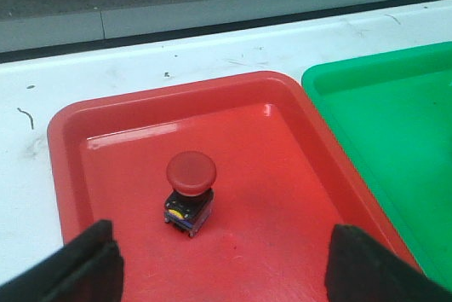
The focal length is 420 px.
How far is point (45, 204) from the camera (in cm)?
37.0
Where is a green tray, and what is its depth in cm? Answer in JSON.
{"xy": [398, 108], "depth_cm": 49.3}
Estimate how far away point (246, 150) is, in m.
0.428
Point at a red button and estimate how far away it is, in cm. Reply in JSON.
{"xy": [191, 171], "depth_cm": 31.5}
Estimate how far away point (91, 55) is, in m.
0.496
